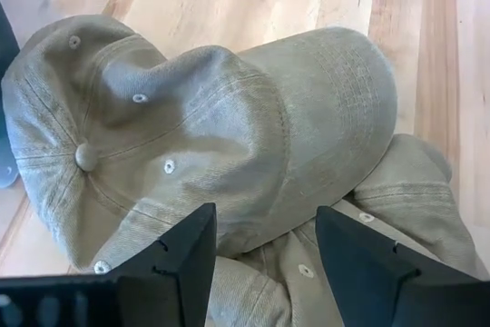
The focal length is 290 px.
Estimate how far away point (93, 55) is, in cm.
17.1
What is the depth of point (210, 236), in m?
0.09
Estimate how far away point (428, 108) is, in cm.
26.4
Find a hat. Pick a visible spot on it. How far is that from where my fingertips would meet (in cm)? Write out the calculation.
Where the fingertips would meet: pixel (270, 217), depth ≈ 11.0 cm
Hat: pixel (251, 131), depth ≈ 14.5 cm
Forward = object depth − fingertip depth = 14.5 − 11.0 = 3.5 cm
Right of the fingertips ≈ -0.6 cm
Down from the fingertips ≈ -3.6 cm
Straight-line distance = √(forward² + right² + down²) = √(3.5² + (-0.6)² + (-3.6)²) = 5.1 cm
